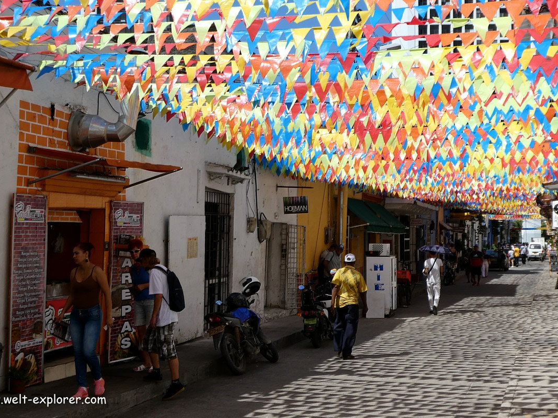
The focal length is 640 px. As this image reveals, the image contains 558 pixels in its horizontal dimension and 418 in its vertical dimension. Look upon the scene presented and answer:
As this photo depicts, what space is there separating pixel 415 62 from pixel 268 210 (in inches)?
364

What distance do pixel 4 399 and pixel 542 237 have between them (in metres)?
75.5

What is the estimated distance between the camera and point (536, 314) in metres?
16.2

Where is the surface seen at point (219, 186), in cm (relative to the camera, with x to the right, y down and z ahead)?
(-112, -43, 1202)

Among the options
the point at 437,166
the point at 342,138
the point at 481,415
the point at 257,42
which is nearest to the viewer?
the point at 257,42

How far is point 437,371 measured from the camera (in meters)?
8.87

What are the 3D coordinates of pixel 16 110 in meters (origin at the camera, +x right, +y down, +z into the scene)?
(-2.89, -1.09, 7.05)

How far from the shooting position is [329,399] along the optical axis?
7.25 metres

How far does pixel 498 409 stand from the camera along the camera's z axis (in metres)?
6.74

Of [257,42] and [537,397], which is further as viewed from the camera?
[537,397]

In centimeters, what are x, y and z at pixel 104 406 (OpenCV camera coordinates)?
(-178, 202, 652)

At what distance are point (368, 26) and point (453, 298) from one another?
18.2m

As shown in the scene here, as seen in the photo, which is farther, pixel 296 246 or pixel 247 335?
pixel 296 246

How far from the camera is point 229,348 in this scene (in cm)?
861

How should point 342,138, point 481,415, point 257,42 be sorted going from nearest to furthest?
point 257,42, point 481,415, point 342,138

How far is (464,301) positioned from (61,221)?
15.0 metres

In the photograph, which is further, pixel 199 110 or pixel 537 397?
pixel 199 110

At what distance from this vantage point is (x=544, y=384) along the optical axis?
25.9 feet

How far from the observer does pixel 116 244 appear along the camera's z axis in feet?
28.4

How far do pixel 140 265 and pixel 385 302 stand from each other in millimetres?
8630

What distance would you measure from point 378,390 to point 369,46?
172 inches

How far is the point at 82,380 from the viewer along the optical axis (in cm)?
659

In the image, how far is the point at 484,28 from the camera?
4.60m
